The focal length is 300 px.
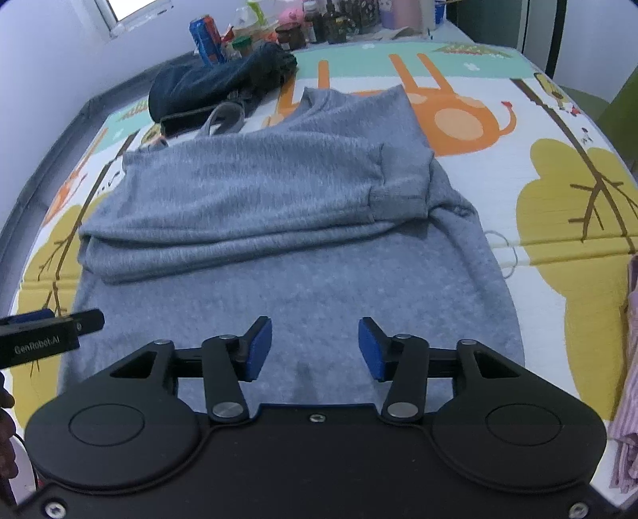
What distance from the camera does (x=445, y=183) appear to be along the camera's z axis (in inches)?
10.54

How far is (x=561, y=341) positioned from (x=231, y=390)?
276 mm

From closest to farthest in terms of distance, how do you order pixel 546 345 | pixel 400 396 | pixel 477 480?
pixel 477 480, pixel 400 396, pixel 546 345

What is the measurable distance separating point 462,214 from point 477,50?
21.90 inches

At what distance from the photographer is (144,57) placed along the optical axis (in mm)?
1194

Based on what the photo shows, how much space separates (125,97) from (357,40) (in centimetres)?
157.6

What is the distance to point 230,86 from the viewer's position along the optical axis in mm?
436

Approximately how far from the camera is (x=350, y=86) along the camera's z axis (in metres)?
0.467

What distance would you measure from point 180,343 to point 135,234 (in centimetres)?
14.0

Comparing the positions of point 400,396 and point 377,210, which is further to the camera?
point 377,210

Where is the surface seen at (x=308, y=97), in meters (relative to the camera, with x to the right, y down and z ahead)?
(-0.014, -0.230, 0.403)

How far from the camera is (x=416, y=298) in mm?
240

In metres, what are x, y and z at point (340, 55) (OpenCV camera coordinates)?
(0.049, -0.429, 0.552)

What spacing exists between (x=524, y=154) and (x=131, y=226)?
0.500m

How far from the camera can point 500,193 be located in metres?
0.284

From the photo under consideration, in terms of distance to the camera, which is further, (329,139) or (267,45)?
(267,45)

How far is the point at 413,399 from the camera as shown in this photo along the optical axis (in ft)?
0.192

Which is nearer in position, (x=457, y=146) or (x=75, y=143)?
(x=457, y=146)

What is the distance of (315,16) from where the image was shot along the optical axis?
1.911ft

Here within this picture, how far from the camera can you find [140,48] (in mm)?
1140

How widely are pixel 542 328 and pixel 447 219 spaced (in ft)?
0.450

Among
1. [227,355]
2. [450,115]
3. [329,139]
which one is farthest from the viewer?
[450,115]

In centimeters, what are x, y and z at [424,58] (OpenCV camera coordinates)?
(22.2, -40.2, 49.9)
